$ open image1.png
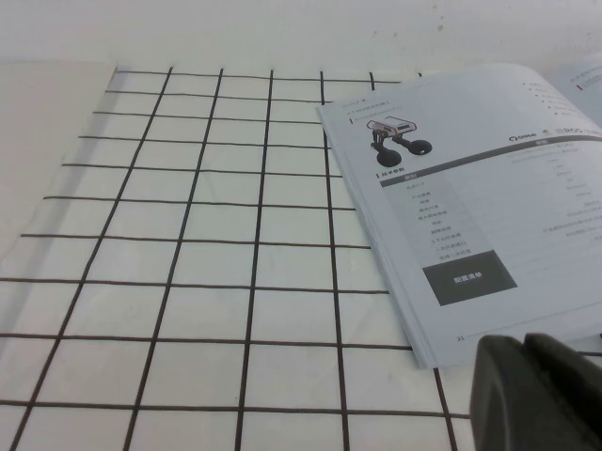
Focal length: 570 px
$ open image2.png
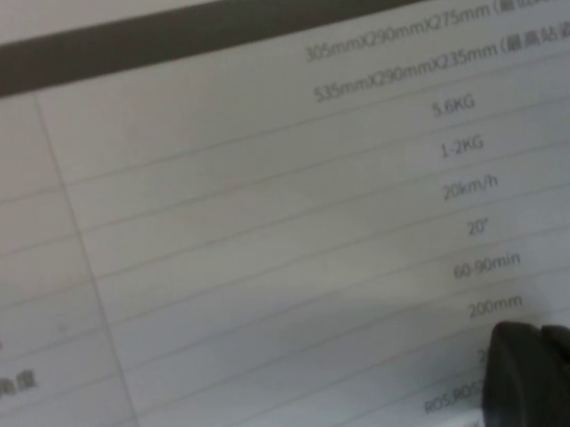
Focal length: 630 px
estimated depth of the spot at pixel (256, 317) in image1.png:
31.3 centimeters
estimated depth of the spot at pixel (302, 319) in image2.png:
10.7 centimeters
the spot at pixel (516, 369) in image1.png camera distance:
9.4 centimeters
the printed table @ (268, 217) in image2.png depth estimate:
10.5 centimeters
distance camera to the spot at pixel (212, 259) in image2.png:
10.4 centimeters
